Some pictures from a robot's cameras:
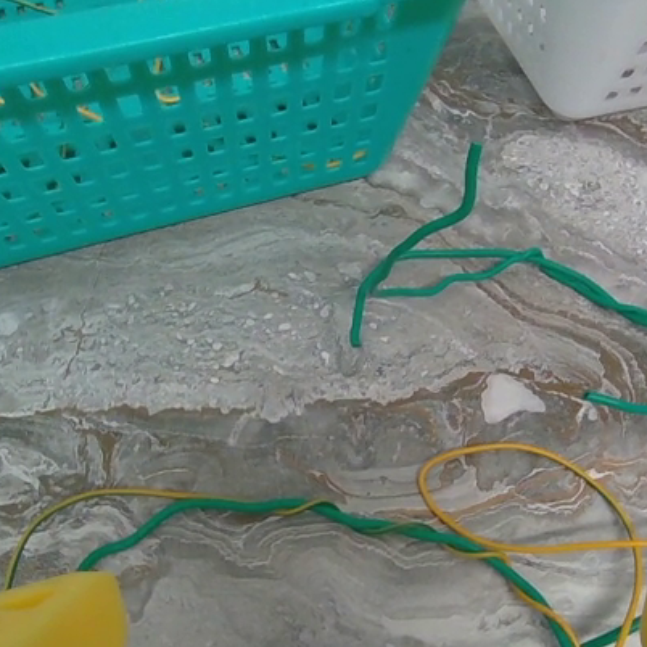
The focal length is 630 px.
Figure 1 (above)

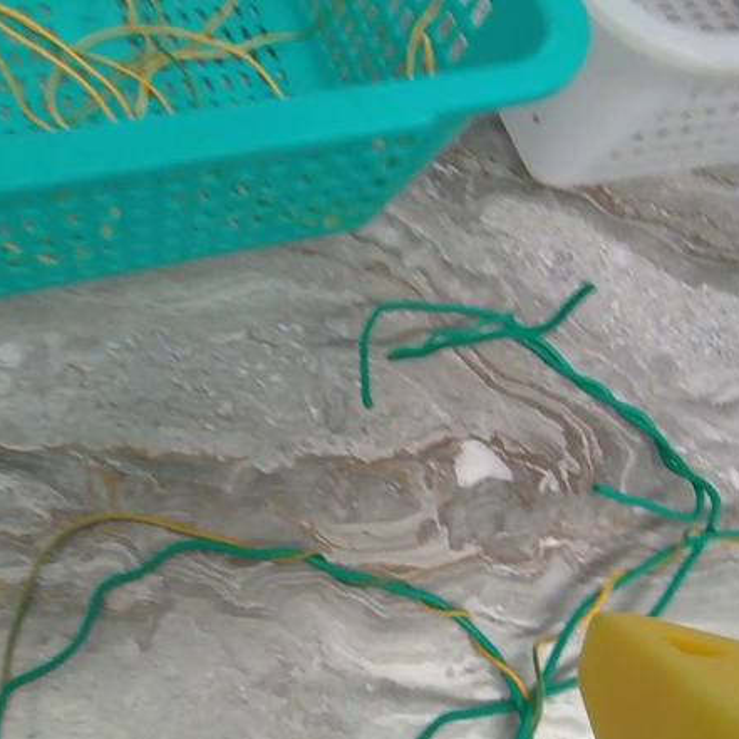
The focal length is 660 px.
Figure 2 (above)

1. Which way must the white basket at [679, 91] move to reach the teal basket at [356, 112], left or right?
Left
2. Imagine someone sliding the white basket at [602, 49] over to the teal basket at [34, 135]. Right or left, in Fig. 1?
Left
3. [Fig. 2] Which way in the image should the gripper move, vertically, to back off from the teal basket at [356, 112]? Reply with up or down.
Down
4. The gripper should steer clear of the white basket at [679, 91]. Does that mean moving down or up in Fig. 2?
Down
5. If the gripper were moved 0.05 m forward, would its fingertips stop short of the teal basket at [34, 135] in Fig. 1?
Yes
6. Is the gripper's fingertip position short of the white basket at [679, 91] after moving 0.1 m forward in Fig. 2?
Yes
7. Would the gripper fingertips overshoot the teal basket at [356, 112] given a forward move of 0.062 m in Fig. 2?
No
